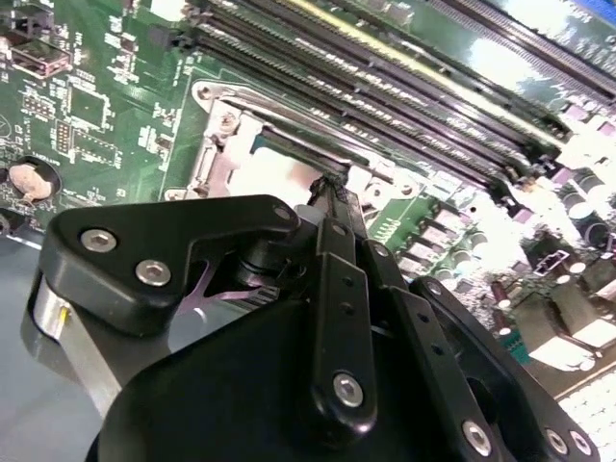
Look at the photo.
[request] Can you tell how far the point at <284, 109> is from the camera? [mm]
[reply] 153 millimetres
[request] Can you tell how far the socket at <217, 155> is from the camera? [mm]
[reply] 165 millimetres
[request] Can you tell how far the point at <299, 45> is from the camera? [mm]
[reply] 137 millimetres
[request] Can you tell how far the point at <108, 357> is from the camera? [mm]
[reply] 66 millimetres
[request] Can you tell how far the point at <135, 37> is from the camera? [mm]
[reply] 145 millimetres
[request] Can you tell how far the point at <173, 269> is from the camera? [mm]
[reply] 75 millimetres
